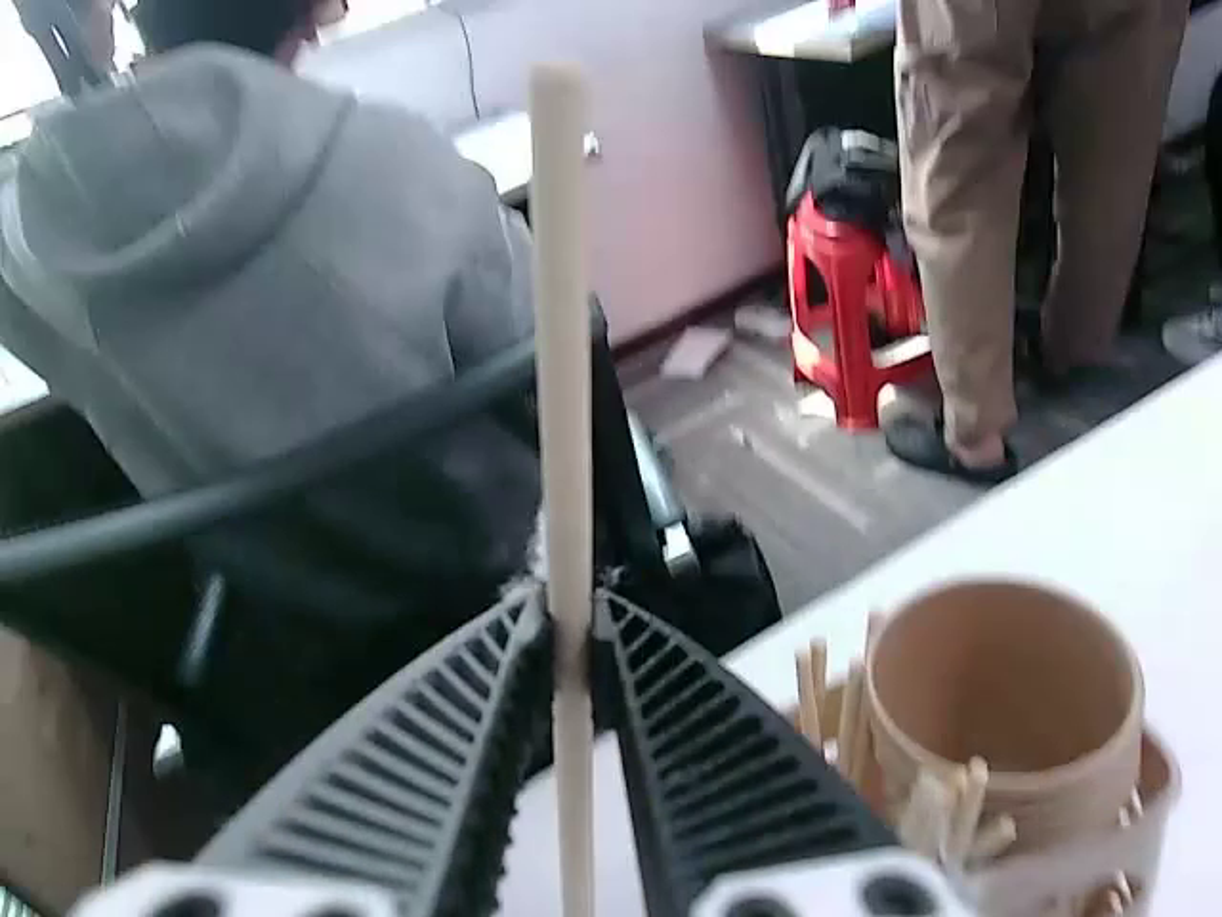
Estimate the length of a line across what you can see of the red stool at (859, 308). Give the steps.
Physical span ~ 43.0 cm
Endpoints: (856, 228), (864, 428)
Span in pixels = sqrt((864 - 856)**2 + (428 - 228)**2) = 200 px
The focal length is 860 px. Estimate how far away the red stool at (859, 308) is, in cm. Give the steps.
Distance from the camera = focal length * physical span / span in pixels = 860 * 43.0 / 200 = 184.9 cm
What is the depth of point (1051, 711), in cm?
28.7
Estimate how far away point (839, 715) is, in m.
0.31
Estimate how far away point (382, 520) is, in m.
0.68
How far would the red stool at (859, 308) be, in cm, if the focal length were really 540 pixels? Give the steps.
Distance from the camera = focal length * physical span / span in pixels = 540 * 43.0 / 200 = 116.1 cm
